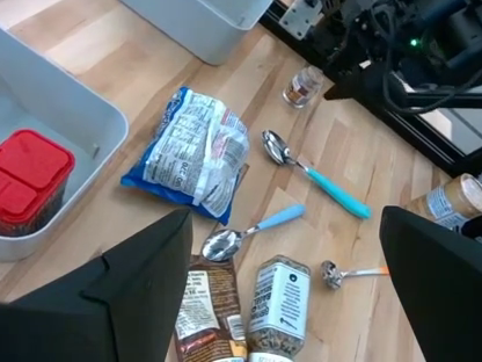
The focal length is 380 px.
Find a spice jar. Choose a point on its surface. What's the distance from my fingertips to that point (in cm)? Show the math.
Where the fingertips would meet: at (288, 222), depth ≈ 11.0 cm
Spice jar: at (277, 327), depth ≈ 34.1 cm
Ahead = object depth − fingertip depth = 34.1 − 11.0 = 23.1 cm
Right of the fingertips ≈ 1.2 cm
Down from the fingertips ≈ 13.7 cm
Distance = √(ahead² + right² + down²) = √(23.1² + 1.2² + 13.7²) = 26.9 cm
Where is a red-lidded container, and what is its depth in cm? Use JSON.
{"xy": [12, 188], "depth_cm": 24.8}
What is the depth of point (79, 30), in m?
0.450
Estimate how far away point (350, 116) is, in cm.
65.0
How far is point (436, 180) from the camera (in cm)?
69.3
